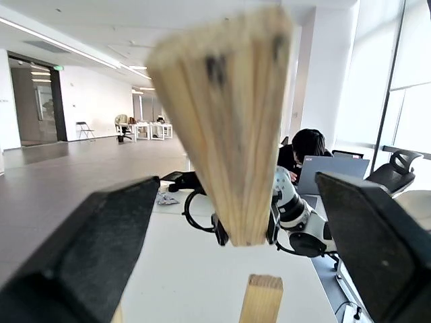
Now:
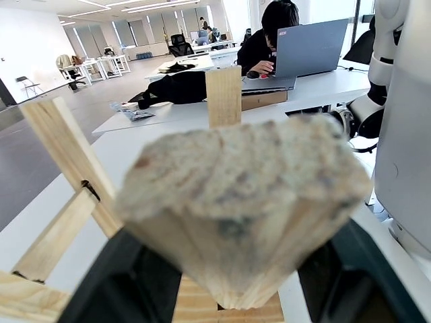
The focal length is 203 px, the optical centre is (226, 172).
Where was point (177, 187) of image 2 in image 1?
moved
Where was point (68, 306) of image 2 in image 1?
on the gripper
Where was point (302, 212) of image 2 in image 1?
on the gripper
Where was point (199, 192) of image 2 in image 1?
moved
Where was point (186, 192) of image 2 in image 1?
moved
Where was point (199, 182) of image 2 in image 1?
moved
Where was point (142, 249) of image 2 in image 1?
on the gripper
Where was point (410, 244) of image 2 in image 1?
out of view
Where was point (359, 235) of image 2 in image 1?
on the gripper
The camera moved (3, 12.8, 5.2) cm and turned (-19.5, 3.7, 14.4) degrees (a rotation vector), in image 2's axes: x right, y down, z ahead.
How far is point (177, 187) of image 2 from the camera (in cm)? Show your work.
In image 1: it moved, so can't triangulate
Depth ≈ 5.1 cm
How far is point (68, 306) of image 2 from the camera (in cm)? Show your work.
In image 1: it moves with the camera, so can't triangulate
Depth ≈ 5.0 cm
